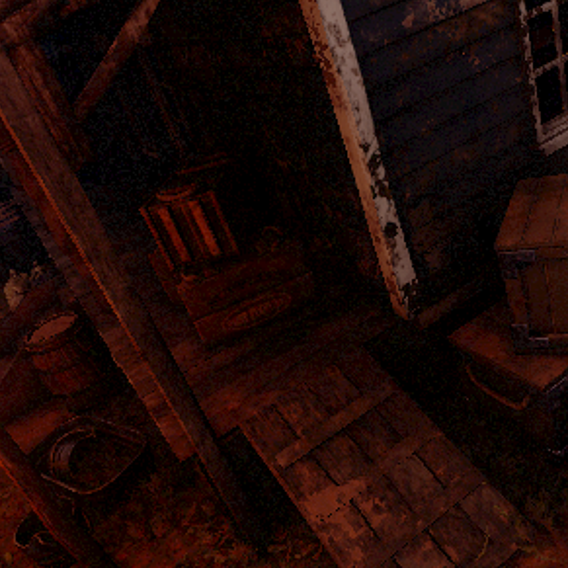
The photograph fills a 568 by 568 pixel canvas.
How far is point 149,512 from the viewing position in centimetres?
548

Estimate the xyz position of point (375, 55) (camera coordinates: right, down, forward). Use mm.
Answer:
(616, -1470, 4061)

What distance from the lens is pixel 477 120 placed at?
14.9ft

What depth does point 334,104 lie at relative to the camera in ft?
13.5

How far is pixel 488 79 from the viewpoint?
4.50 m

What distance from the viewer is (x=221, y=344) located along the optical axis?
5.42 m

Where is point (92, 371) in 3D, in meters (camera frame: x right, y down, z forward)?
(-2.02, 0.97, 7.05)

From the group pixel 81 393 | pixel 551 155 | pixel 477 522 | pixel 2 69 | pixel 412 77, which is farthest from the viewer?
pixel 81 393

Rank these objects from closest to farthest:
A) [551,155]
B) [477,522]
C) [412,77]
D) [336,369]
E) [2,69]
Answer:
[2,69], [477,522], [412,77], [336,369], [551,155]

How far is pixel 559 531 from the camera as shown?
3524 millimetres

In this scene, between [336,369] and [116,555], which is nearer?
[336,369]

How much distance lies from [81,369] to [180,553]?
2.68m

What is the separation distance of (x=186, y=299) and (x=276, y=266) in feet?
2.54

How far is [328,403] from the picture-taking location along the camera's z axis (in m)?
4.40

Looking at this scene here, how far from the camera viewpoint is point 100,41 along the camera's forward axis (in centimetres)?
895

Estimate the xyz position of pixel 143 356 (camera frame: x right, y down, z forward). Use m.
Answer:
(-0.79, 0.43, 3.75)

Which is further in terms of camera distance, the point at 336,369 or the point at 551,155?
the point at 551,155

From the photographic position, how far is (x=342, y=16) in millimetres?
3855

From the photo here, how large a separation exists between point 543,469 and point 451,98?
2.70 metres

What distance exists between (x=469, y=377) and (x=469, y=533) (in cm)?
142

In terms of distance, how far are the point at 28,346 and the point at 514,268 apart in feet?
16.9

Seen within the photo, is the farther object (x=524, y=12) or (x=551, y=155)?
(x=551, y=155)

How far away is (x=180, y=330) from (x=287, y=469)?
2.18 m
